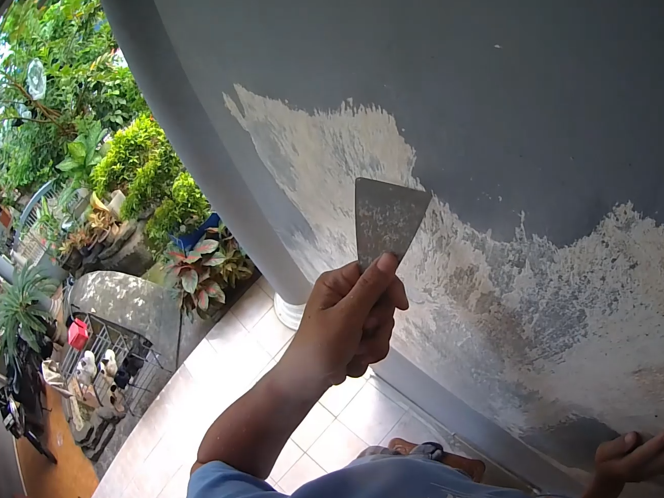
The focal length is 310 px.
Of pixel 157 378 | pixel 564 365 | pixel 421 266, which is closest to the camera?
pixel 564 365

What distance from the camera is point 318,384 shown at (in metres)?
0.234

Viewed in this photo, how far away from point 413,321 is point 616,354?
0.312m

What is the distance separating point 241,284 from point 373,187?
2.063 metres

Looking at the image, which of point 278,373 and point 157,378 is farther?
point 157,378

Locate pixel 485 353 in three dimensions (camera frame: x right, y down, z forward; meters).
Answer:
(0.182, 0.125, 0.329)

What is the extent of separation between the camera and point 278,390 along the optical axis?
0.775 ft

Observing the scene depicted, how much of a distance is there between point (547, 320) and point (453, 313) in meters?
0.132

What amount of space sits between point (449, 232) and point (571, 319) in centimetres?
11.5

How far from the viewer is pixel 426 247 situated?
26.8 cm

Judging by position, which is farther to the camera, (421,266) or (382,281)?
(421,266)

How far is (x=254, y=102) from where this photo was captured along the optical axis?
1.027ft

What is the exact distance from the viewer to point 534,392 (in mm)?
296

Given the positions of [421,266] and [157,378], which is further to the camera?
[157,378]

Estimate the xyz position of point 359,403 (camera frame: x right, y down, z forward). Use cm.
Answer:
(12.9, 87.4, 162.2)

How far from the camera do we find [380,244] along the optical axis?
239 mm

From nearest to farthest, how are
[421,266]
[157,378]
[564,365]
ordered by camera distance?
[564,365]
[421,266]
[157,378]

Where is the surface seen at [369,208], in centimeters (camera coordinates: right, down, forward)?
(2.8, -3.1, 23.7)

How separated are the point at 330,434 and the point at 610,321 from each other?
5.686ft

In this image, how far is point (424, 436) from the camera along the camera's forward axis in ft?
4.547

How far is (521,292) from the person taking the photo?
0.661ft

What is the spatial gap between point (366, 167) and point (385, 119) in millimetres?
61

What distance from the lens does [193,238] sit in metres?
1.949
